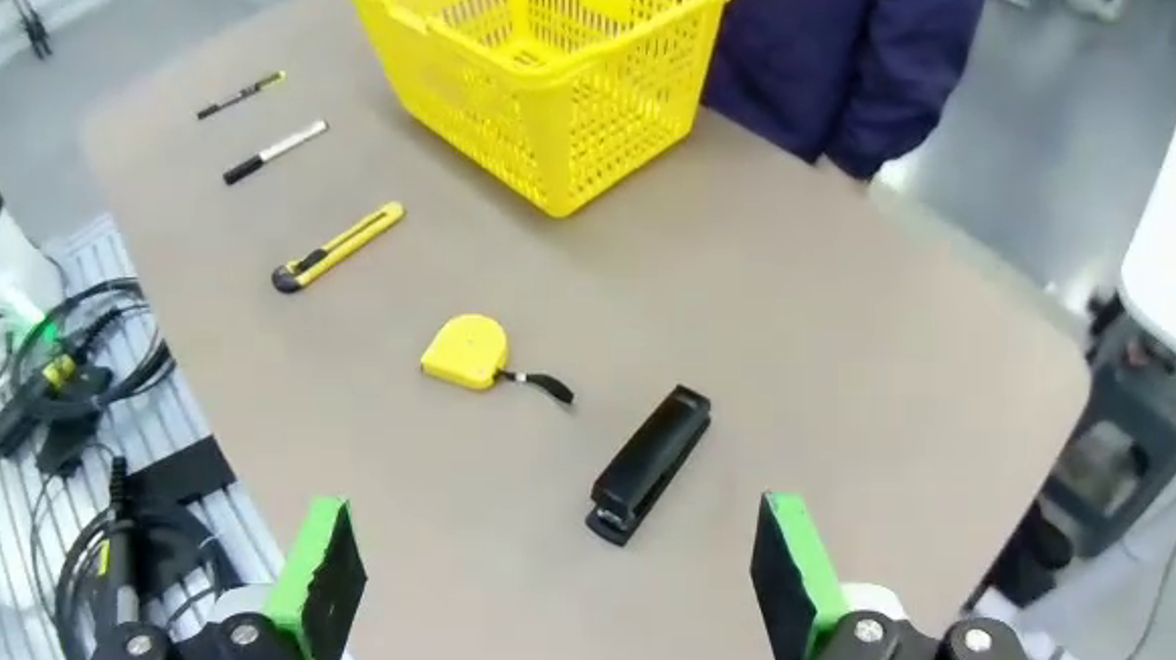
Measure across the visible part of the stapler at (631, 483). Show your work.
Actual size ≈ 12.0 cm
Edge pixels: (596, 534), (695, 393)
Apparent size = √((695 - 596)² + (534 - 393)²) = 172 px
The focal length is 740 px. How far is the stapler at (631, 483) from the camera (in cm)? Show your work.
Depth = focal length × actual size / apparent size = 740 × 12.0 / 172 = 51.6 cm
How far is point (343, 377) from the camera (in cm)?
59.3
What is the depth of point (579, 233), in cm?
67.3
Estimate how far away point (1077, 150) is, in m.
2.016
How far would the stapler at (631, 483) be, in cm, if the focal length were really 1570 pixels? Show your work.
Depth = focal length × actual size / apparent size = 1570 × 12.0 / 172 = 109.5 cm
